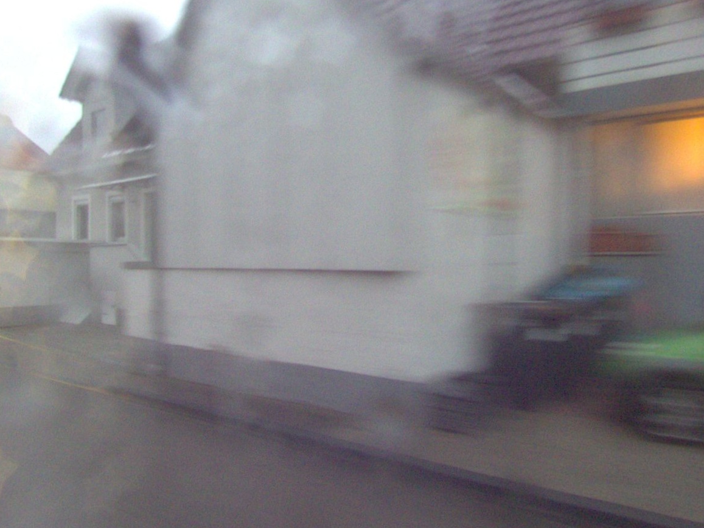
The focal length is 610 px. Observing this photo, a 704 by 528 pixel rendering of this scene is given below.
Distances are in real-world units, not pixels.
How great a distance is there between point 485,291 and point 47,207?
35124mm

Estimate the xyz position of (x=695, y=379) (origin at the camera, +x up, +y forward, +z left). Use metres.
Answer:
(-0.92, 5.25, -2.77)

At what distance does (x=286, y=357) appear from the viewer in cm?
673

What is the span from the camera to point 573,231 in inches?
344

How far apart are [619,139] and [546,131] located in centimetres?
134

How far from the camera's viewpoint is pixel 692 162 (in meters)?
8.37

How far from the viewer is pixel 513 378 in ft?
20.7

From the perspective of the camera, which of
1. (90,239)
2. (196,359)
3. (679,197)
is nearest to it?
(196,359)

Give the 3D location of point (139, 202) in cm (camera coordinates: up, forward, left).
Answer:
(169, 1666, 603)

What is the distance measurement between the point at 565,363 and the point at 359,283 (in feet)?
7.50

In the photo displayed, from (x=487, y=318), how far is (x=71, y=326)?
13722 millimetres

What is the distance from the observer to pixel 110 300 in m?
15.6

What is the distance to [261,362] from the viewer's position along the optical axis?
7.05 meters

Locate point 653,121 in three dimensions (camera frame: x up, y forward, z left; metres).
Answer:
(1.82, 8.53, -3.95)

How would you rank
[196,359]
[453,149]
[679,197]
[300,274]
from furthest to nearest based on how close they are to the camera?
[679,197] → [196,359] → [300,274] → [453,149]

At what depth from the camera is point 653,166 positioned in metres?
8.54

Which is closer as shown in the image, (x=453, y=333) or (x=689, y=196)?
(x=453, y=333)

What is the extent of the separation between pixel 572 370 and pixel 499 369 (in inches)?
29.3

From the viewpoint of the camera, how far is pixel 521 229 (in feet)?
24.2

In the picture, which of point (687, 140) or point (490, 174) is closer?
point (490, 174)

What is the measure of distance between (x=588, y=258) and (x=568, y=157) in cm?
138

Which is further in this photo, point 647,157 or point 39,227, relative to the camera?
point 39,227

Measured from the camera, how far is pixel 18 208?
1343 inches
